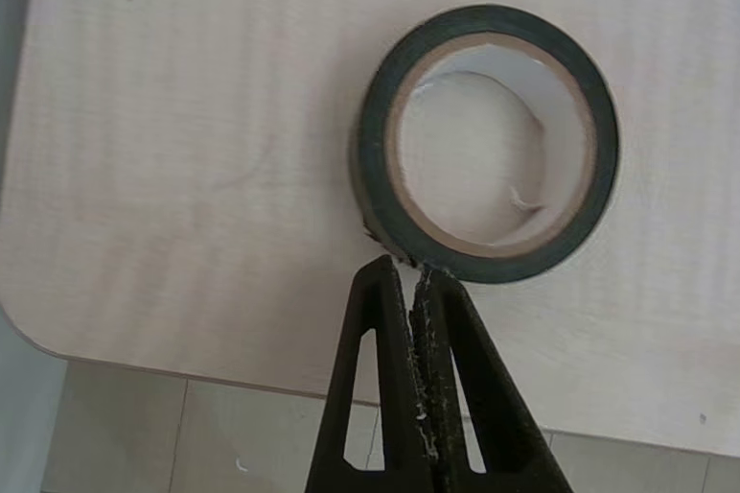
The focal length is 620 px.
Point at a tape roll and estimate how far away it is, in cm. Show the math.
Pixel: (493, 41)
Edge pixels: (361, 104), (612, 183)
Size in the image = √((612 − 361)² + (183 − 104)²) = 263 px
Actual size ≈ 5.7 cm
Depth = focal length × actual size ÷ size in the image = 620 × 5.7 ÷ 263 = 13.4 cm
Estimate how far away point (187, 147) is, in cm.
13.5
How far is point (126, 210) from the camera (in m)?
0.134
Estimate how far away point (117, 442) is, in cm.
69.9
